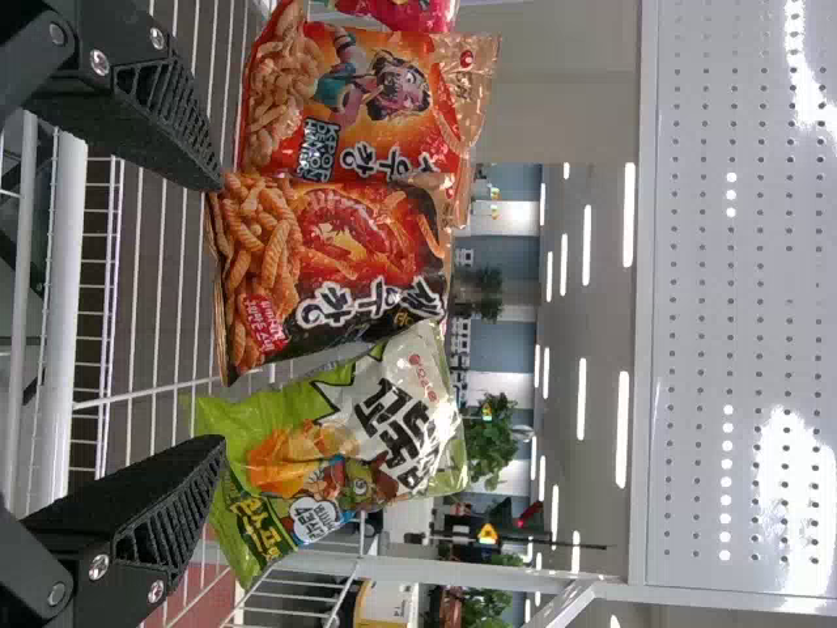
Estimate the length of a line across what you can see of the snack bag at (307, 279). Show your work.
Physical span ≈ 18.5 cm
Endpoints: (216, 278), (448, 281)
Span in pixels = sqrt((448 - 216)^2 + (281 - 278)^2) = 232 px
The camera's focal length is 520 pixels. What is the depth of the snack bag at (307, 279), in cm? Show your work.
Distance = focal length * physical span / span in pixels = 520 * 18.5 / 232 = 41.5 cm
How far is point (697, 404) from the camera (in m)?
0.454
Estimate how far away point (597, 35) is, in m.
1.465
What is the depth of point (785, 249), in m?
0.454
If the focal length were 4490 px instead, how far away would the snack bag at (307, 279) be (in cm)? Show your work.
Distance = focal length * physical span / span in pixels = 4490 * 18.5 / 232 = 358.0 cm
